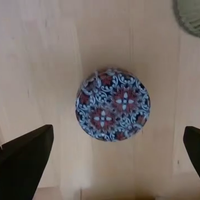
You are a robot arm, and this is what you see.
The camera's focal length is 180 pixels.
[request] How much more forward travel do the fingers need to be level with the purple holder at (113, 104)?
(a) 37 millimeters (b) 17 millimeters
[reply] a
